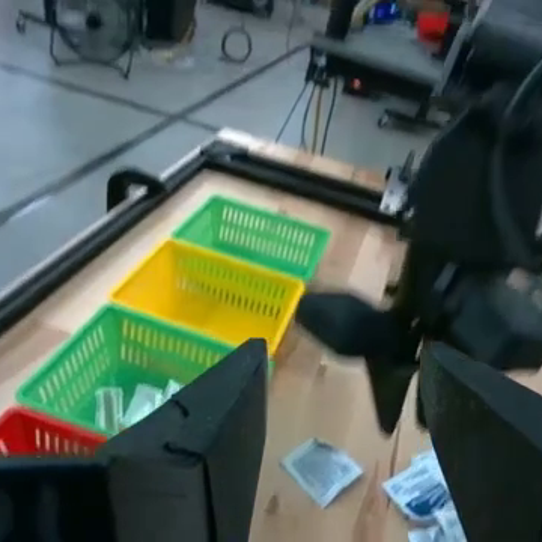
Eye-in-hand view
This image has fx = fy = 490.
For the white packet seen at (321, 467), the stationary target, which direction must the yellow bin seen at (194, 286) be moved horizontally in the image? right
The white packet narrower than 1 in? no
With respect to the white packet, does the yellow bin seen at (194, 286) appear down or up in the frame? up
